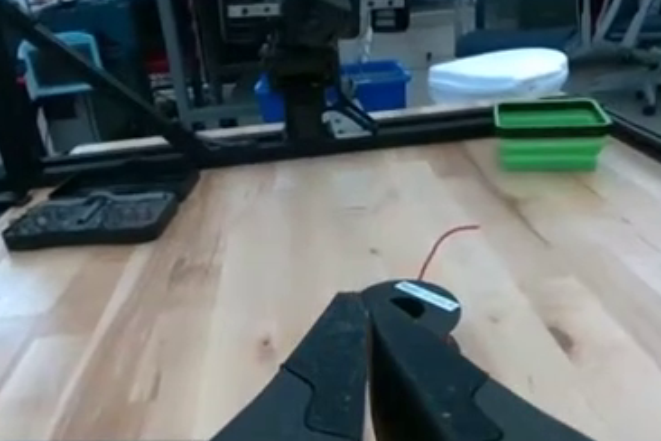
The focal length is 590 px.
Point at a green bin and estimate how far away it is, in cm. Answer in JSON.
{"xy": [551, 129], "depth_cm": 59.2}
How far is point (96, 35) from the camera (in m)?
2.35
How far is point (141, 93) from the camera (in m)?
2.49
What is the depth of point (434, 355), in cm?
8.1
